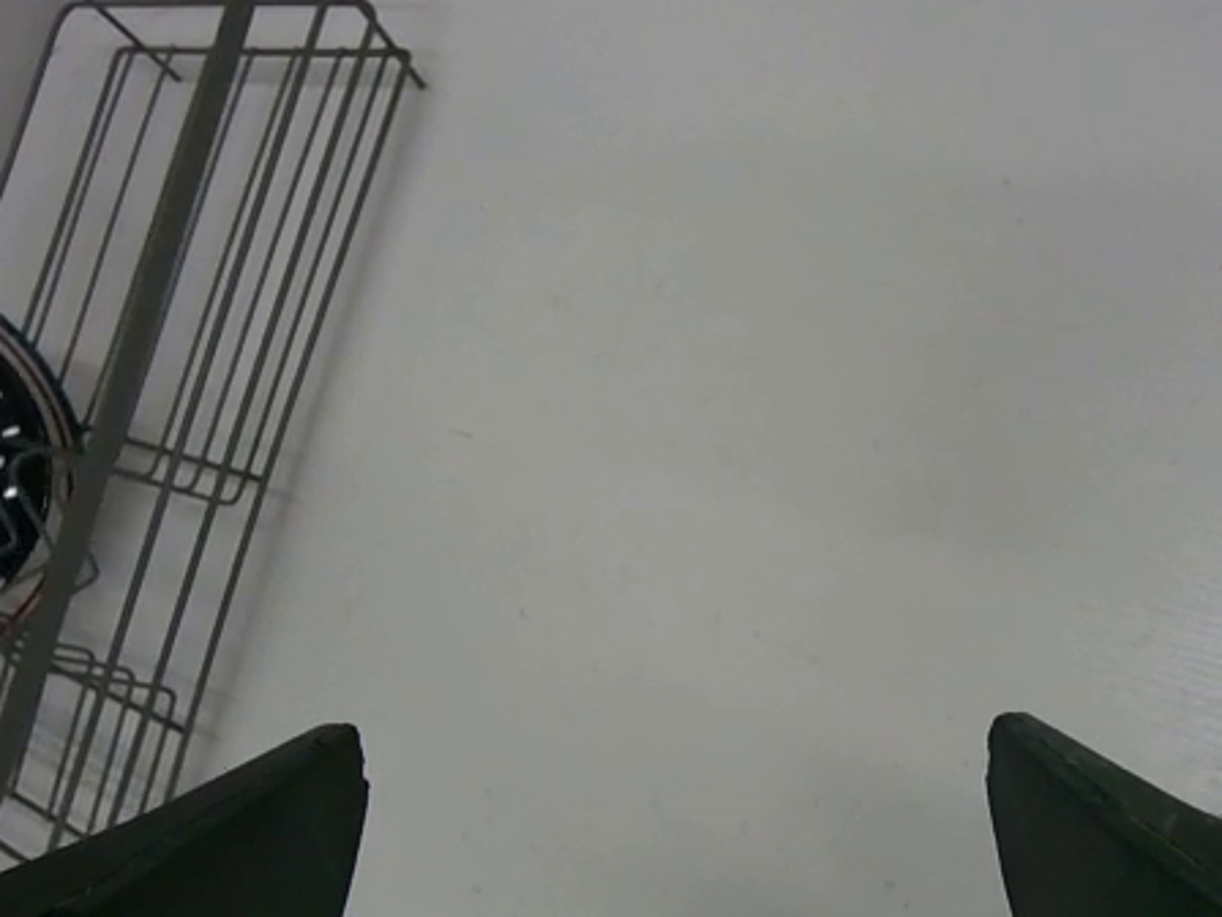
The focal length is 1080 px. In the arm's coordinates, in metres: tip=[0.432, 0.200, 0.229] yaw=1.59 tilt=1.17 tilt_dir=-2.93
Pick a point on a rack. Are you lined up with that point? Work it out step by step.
Rack: at (200, 137)
Spot straight below the gripper: (979, 813)
Error right in the picture ~ -0.225 m
Error up in the picture ~ 0.231 m
Picture right, in the arm's axes = (cos(yaw), sin(yaw)) = (cos(1.59), sin(1.59)) = (-0.019, 1.000)
Picture up, in the arm's axes = (-sin(yaw), cos(yaw)) = (-1.000, -0.019)
Move = error right * picture right + error up * picture up = -0.225 * (-0.019, 1.000) + 0.231 * (-1.000, -0.019) = (-0.227, -0.229) m
Goal = tip + move = (0.432, 0.200) + (-0.227, -0.229) = (0.205, -0.029) m
Distance to move = sqrt((-0.227)**2 + (-0.229)**2) = 0.322 m
Lined up (within 0.02 m)? 0.322 >= 0.02, so no
